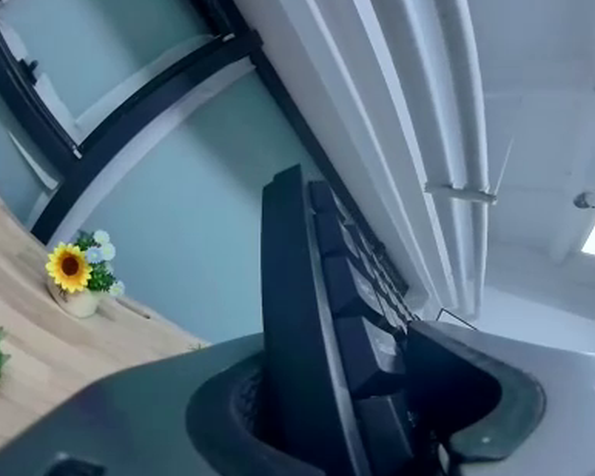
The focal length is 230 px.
Which one is deeper in the image, the point at 261,130 or the point at 453,296? Answer: Between the point at 261,130 and the point at 453,296, the one that lies farther from the camera is the point at 453,296.
the point at 224,310 vs the point at 492,279, which is further away Answer: Between the point at 224,310 and the point at 492,279, the one lying at greater depth is the point at 492,279.
please estimate depth for the point at 515,264
In centimeters, please. Answer: The distance from the camera to the point at 515,264 is 223 cm.
